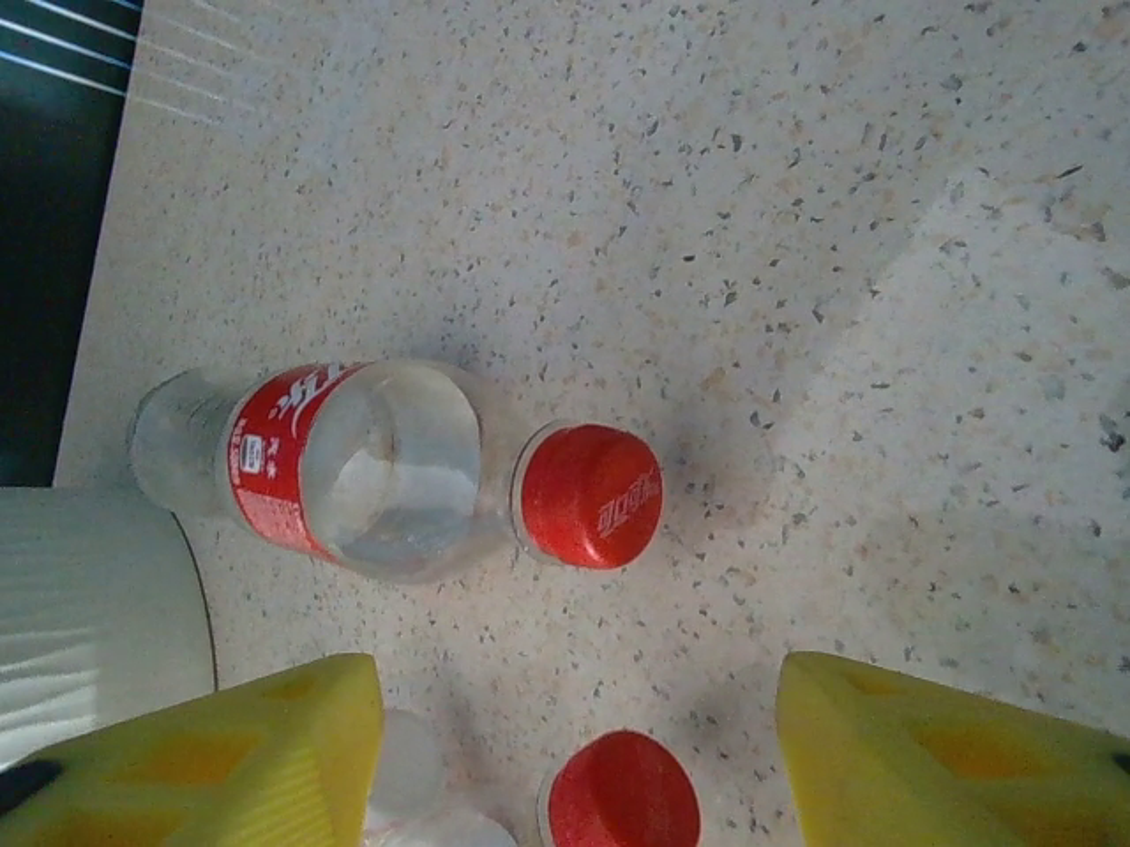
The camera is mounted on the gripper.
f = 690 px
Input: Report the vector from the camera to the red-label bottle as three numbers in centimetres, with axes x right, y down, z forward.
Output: (-5.2, 1.0, 17.0)
